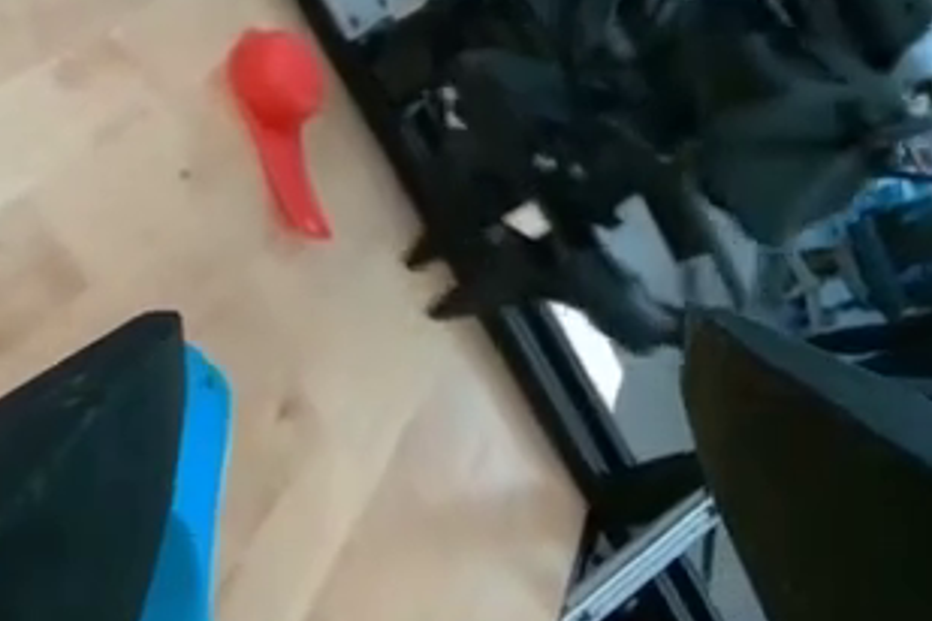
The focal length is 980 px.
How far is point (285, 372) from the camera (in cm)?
51.2
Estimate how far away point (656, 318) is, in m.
0.420
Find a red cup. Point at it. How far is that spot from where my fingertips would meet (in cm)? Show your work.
Where the fingertips would meet: at (445, 363), depth ≈ 11.0 cm
Red cup: at (278, 128), depth ≈ 57.2 cm
Forward = object depth − fingertip depth = 57.2 − 11.0 = 46.2 cm
Right of the fingertips ≈ -5.4 cm
Down from the fingertips ≈ -5.7 cm
Straight-line distance = √(forward² + right² + down²) = √(46.2² + (-5.4)² + (-5.7)²) = 46.9 cm
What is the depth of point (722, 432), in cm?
9.8
